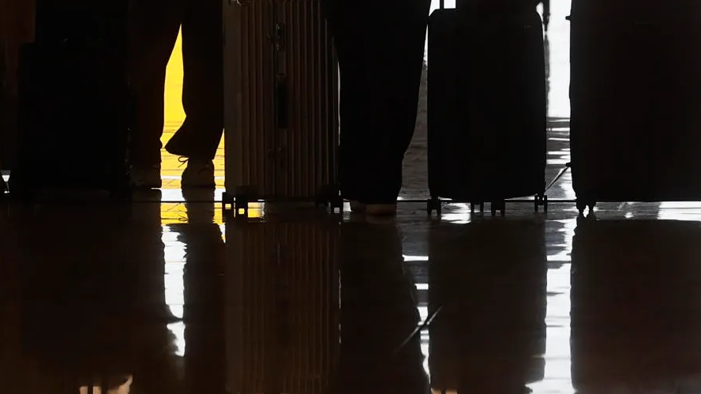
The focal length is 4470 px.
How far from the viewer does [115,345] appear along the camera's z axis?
1004cm

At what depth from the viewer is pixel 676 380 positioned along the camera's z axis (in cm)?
931

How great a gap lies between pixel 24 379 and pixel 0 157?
5.28 meters

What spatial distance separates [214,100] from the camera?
14.6 metres

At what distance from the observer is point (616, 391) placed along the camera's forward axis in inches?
360

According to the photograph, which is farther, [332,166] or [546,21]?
[546,21]

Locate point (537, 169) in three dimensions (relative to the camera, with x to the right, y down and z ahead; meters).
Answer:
(0.57, -0.08, 13.67)

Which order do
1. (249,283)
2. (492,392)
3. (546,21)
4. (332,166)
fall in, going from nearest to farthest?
(492,392)
(249,283)
(332,166)
(546,21)

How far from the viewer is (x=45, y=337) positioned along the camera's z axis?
1023cm

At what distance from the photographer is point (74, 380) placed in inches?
369

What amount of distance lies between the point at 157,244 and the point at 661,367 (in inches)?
134

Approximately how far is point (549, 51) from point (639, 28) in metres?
10.8

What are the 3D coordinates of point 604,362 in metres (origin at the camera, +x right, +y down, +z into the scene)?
(0.55, 0.36, 9.65)

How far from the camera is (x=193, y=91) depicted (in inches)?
577

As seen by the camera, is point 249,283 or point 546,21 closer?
point 249,283

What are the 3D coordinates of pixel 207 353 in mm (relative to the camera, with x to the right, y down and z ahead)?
(-317, 345, 9876)

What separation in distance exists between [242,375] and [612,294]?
1946 mm

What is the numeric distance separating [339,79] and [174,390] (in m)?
4.70

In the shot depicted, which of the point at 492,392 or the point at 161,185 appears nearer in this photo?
the point at 492,392

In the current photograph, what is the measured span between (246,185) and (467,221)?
731 mm

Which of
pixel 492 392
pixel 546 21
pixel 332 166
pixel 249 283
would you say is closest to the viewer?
pixel 492 392

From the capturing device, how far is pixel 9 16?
46.4ft

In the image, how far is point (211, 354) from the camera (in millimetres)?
9839
